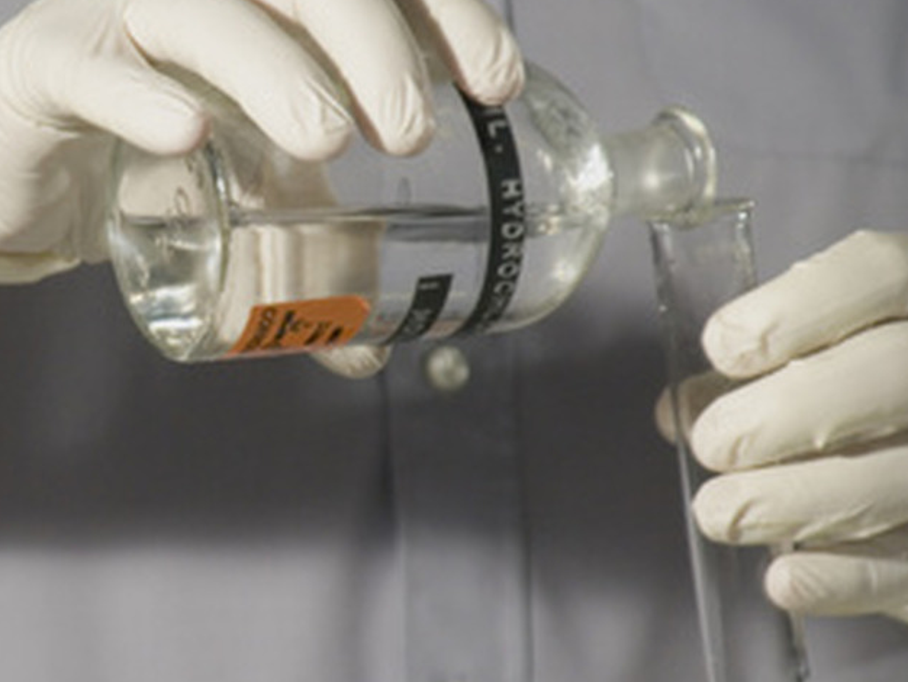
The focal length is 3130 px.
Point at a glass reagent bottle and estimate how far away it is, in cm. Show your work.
Location: (388, 227)
Endpoints: (118, 270), (714, 170)
Span in the image = √((714 − 118)² + (270 − 170)²) = 604 px
Actual span ≈ 14.1 cm
Distance from the camera = focal length × actual span ÷ span in the image = 3130 × 14.1 ÷ 604 = 73.1 cm
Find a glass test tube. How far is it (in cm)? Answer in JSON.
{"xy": [733, 570], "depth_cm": 78.1}
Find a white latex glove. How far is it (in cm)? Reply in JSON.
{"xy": [150, 87], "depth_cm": 70.7}
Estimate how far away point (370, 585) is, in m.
0.893
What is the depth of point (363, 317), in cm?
72.4
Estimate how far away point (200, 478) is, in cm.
88.0
